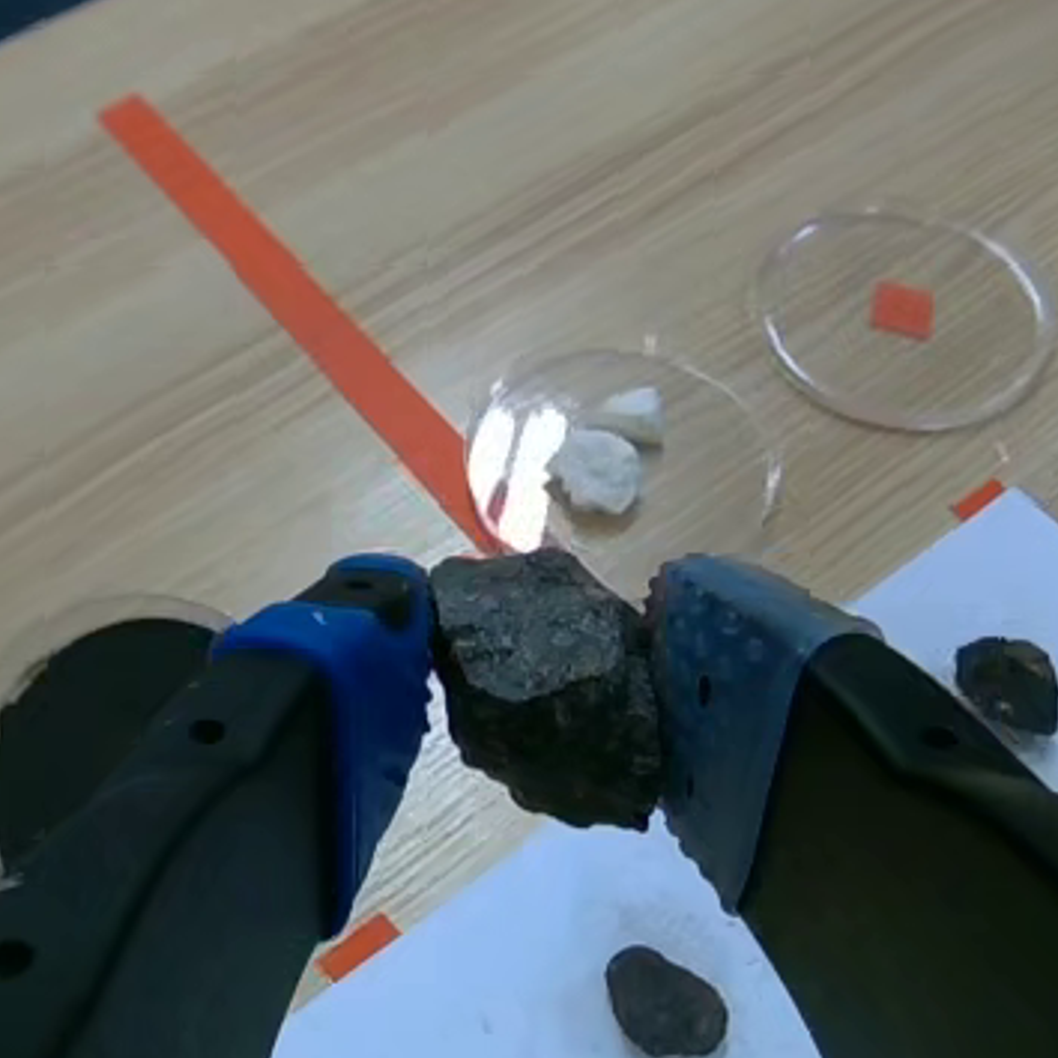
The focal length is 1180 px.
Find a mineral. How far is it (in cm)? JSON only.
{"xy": [539, 656], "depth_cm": 14.5}
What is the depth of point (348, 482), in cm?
35.7
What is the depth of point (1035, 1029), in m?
0.084
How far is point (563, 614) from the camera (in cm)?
15.0
